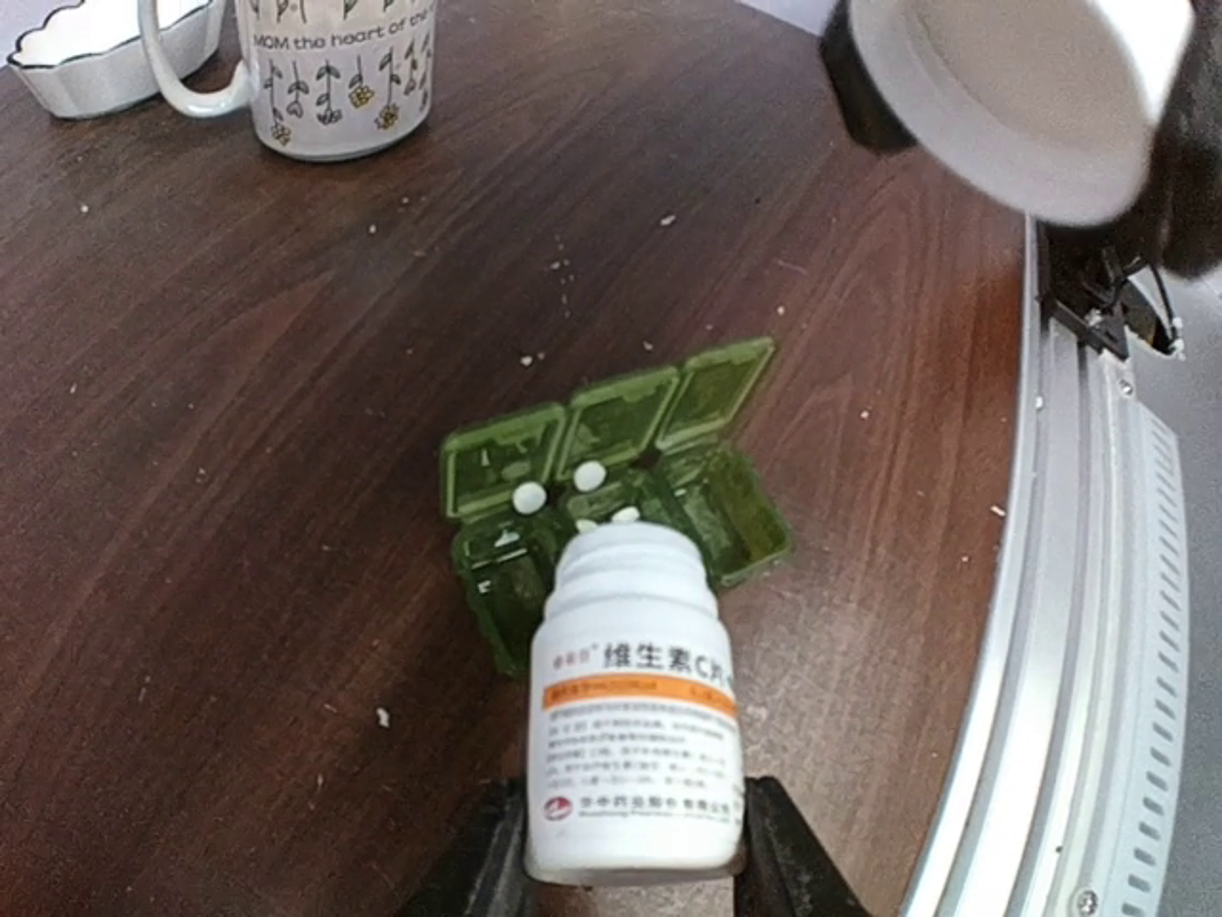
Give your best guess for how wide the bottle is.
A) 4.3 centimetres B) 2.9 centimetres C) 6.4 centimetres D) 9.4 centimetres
B) 2.9 centimetres
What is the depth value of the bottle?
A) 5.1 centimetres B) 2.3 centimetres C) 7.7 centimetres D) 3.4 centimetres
C) 7.7 centimetres
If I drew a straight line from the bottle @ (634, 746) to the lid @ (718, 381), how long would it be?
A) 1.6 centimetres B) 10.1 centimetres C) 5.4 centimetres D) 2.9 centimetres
B) 10.1 centimetres
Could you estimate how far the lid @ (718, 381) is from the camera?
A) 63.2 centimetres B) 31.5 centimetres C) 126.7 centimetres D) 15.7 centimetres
D) 15.7 centimetres
